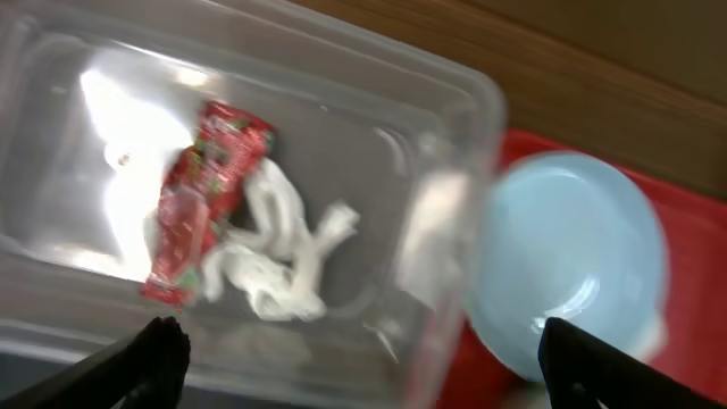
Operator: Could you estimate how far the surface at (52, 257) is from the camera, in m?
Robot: 0.248
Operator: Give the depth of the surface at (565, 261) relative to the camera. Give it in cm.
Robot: 31.3
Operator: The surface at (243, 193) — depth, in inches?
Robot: 9.9
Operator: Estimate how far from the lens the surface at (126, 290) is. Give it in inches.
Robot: 10.0
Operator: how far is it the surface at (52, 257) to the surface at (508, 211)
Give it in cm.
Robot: 33.6
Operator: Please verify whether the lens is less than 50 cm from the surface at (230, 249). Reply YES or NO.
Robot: YES.
